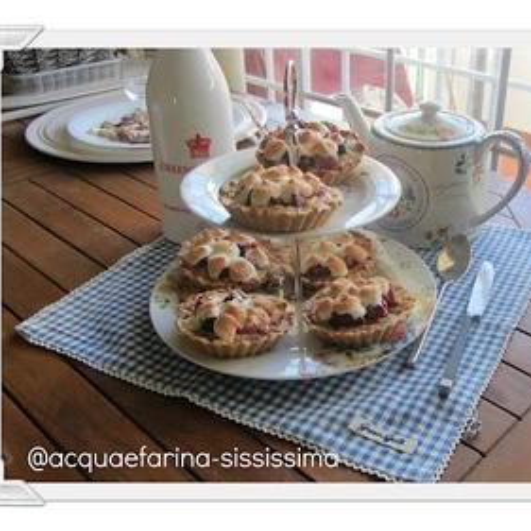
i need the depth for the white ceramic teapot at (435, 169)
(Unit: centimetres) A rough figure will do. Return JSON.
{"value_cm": 95}
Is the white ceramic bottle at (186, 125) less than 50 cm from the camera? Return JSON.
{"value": false}
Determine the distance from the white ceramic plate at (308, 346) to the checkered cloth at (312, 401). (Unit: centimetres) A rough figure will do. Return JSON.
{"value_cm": 6}
